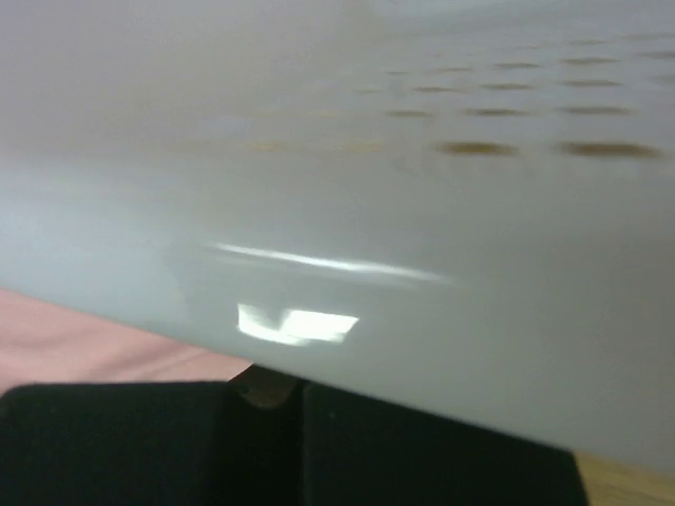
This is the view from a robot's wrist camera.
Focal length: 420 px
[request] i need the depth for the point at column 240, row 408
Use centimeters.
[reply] Depth: 4.2 cm.
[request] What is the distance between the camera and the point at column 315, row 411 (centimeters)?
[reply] Close to 4.2 cm.
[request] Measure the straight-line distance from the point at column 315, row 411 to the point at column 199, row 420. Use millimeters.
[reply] About 11 mm, straight-line.
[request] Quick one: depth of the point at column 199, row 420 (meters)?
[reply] It's about 0.036 m away.
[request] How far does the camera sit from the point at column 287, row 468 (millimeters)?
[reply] That's 59 mm.
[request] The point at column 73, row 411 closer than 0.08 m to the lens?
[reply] Yes
